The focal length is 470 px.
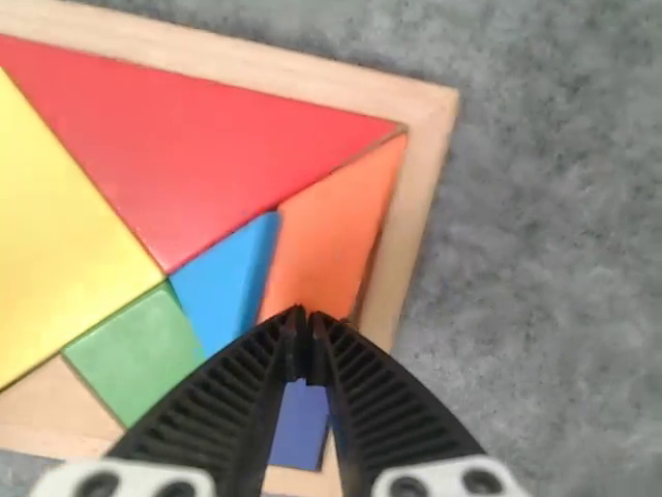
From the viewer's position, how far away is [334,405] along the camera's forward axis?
97mm

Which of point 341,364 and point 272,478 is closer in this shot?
point 341,364

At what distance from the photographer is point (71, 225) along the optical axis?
118 millimetres

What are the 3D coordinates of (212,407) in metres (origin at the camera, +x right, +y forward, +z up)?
(-0.024, 0.089, -0.030)

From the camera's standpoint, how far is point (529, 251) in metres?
0.13

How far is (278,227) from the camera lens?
0.12 m

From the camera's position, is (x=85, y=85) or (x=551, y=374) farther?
(x=551, y=374)

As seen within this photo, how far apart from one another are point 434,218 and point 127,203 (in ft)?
0.26

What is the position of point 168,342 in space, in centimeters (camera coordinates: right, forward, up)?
(-4.6, 12.4, -2.5)

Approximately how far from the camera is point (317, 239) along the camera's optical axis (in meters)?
0.12

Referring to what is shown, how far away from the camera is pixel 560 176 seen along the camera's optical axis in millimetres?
123

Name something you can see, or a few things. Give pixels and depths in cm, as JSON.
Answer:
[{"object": "light blue triangle", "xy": [222, 290], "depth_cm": 11.8}]

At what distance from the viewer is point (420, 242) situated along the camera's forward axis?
0.13 metres

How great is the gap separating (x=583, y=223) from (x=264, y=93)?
0.09 metres

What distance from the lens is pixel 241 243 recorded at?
0.380 feet

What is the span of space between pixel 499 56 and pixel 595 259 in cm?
6.0
